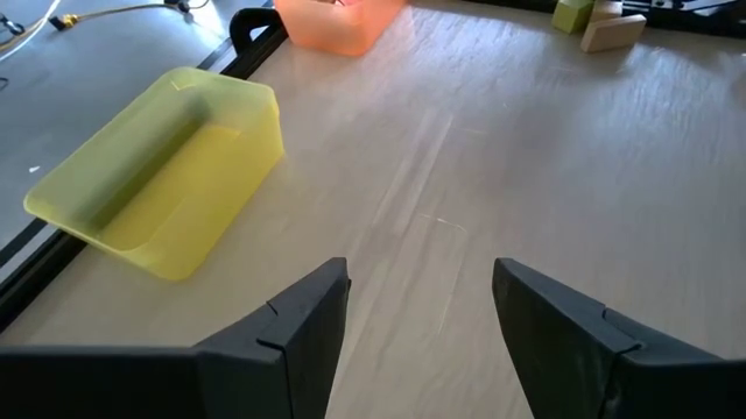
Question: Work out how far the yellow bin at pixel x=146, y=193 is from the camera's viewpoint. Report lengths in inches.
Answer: Roughly 14.3 inches.

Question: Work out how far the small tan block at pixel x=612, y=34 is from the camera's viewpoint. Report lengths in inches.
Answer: Roughly 16.8 inches.

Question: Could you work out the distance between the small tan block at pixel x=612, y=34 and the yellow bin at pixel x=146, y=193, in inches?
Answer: That's roughly 20.8 inches.

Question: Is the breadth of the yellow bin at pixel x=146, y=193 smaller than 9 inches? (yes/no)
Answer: yes

